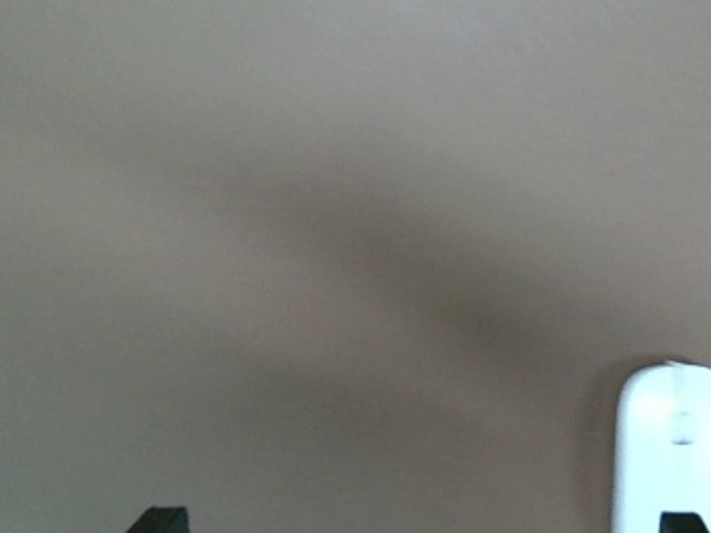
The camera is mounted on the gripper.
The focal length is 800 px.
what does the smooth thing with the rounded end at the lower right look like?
a computer mouse
Work out how far the mouse seen at (679, 462) is from the camera's viewpoint.
14.3 inches.
Report the depth value at the surface at (339, 216).
14.5 inches.
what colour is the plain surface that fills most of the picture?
greyish brown
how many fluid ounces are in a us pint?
16 fluid ounces
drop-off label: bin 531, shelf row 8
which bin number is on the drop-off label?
the label says bin 531.
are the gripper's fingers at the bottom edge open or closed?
open
Depth order question: does the surface at (416, 7) come after the surface at (154, 367) going away from the camera? Answer yes or no.
No.
Work out how far the surface at (279, 283) is from the camera's viewpoint.
15.0 inches.
